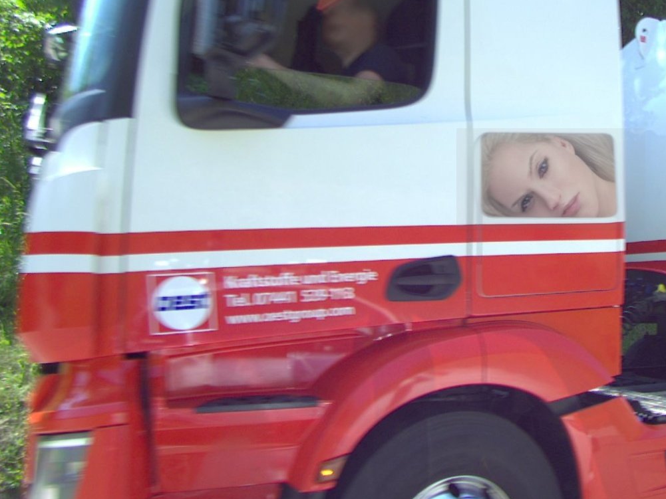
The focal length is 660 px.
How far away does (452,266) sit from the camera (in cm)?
242

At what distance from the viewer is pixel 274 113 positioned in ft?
8.04

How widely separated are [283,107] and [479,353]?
1.20 m

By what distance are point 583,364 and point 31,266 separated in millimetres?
6050

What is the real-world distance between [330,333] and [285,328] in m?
0.16

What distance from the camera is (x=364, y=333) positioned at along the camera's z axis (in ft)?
7.64

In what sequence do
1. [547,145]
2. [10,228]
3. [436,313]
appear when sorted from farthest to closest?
[10,228], [547,145], [436,313]

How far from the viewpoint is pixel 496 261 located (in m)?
2.49

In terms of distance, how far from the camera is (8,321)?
648 cm

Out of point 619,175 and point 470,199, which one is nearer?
point 470,199

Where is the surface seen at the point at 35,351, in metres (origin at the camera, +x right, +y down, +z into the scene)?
(-2.56, 0.88, 6.19)

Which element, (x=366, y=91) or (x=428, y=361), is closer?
(x=366, y=91)

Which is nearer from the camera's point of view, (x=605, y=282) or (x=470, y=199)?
(x=470, y=199)

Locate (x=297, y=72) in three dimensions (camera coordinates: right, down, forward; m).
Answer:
(-0.11, -0.57, 2.29)

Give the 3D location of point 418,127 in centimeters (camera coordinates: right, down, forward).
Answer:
(31, -42, 236)

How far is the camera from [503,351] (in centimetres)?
254

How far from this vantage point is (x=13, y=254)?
6.92m

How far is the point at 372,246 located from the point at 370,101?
49 cm

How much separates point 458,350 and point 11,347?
4.84m

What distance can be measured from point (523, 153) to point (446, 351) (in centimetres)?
83

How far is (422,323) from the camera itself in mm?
2388

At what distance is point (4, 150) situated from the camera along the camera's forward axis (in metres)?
8.47

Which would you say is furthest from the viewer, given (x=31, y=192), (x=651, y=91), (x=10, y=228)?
(x=31, y=192)
